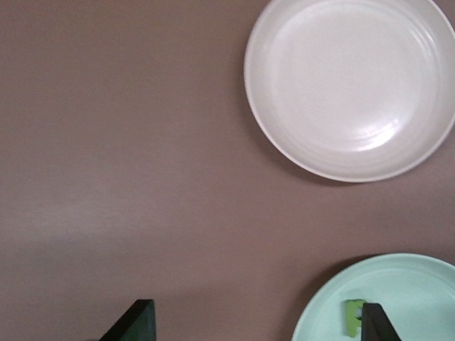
required lateral move for the green plate at (439, 310): Right
the green plate at (439, 310) forward distance from tips along the approach axis: 0.154 metres
